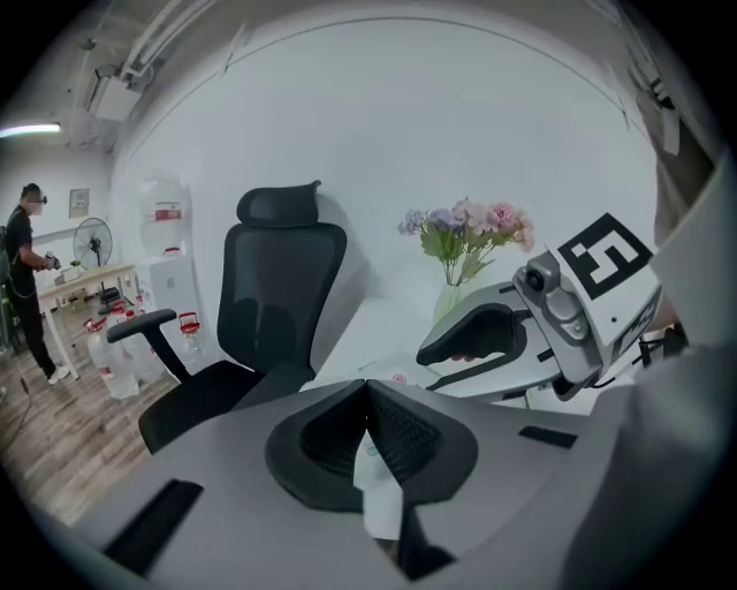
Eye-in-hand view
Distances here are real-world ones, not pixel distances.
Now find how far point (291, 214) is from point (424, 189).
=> 451 mm.
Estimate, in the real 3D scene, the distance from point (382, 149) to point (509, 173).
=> 464 mm.
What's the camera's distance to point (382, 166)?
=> 518 mm.
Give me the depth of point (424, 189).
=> 520 mm.
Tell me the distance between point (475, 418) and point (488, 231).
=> 331 mm.
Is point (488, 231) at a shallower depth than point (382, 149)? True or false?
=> True.
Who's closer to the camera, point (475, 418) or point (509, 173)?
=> Point (475, 418).
